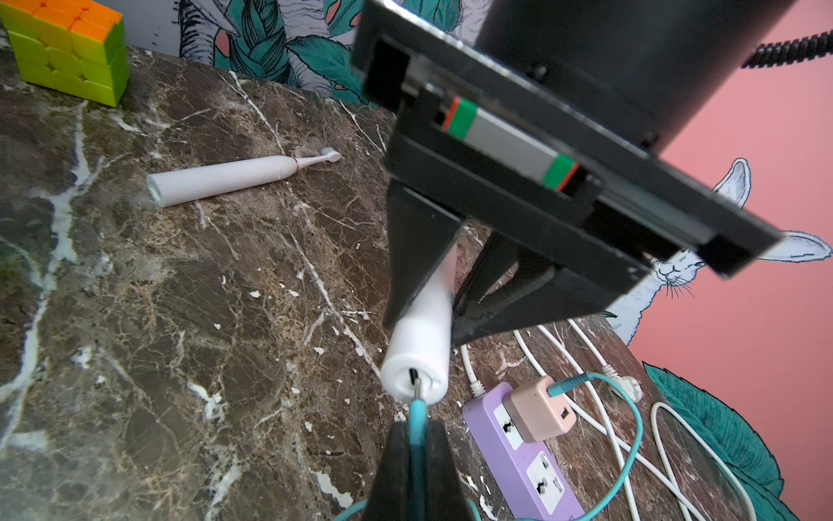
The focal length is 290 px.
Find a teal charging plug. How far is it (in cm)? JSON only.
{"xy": [417, 413], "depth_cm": 9.0}
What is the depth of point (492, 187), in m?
0.064
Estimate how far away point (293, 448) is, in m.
0.200
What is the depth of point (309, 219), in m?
0.319
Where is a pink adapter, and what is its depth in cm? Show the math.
Pixel: (539, 413)
Opposite edges: (515, 424), (564, 397)
Size in pixels = √((564 - 515)² + (424 - 397)²) = 56 px
Real size ≈ 4.9 cm
Depth = focal length × real size / size in pixels = 290 × 4.9 / 56 = 25.4 cm
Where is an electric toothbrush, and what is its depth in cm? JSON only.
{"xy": [417, 365], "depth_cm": 10.1}
